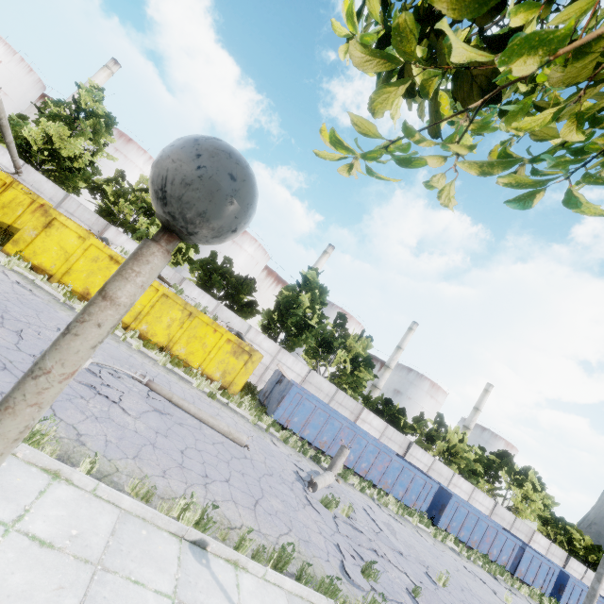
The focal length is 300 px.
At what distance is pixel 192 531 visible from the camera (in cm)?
465

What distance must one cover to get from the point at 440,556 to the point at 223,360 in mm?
13257

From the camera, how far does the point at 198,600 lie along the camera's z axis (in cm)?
382

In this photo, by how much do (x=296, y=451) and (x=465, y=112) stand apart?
15.0 m

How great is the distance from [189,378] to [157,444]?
670 cm

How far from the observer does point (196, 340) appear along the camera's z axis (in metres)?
14.6

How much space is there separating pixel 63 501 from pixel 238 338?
37.2ft

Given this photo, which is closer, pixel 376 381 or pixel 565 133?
pixel 565 133

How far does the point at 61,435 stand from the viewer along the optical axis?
4.94 meters

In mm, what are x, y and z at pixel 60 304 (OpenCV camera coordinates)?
(-8957, 88, 11219)

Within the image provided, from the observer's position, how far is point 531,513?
35688 mm

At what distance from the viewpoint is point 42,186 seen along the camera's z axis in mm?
18938

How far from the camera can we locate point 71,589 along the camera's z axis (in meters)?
3.03

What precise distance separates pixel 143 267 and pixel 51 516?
15.0ft

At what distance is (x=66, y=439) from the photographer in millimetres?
4926

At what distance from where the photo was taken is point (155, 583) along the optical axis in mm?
3654

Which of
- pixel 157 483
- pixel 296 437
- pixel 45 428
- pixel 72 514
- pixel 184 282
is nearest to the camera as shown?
pixel 72 514

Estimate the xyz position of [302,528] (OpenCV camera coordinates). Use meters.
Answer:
(0.01, 5.56, 7.39)

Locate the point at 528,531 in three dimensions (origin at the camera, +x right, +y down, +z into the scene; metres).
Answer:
(22.64, 22.92, 30.12)

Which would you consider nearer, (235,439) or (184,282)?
(235,439)

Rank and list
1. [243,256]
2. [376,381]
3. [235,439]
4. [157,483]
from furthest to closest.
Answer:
[376,381] > [243,256] > [235,439] > [157,483]

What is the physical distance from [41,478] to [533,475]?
1796 inches

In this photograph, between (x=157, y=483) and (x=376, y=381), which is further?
(x=376, y=381)
